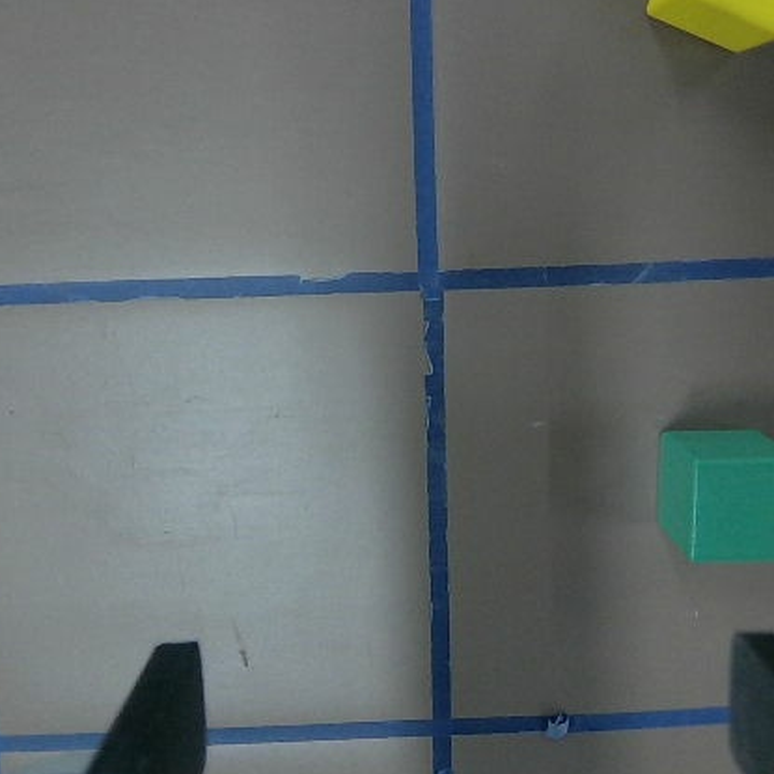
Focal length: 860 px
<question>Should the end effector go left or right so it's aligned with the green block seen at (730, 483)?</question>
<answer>right</answer>
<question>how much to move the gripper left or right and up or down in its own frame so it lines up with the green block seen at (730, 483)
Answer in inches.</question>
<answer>right by 5.5 in; down by 1.2 in</answer>
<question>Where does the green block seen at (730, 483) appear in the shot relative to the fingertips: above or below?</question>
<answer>above</answer>
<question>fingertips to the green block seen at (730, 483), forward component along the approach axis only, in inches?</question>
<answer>9.0 in</answer>
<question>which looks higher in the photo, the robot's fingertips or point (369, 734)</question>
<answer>the robot's fingertips</answer>
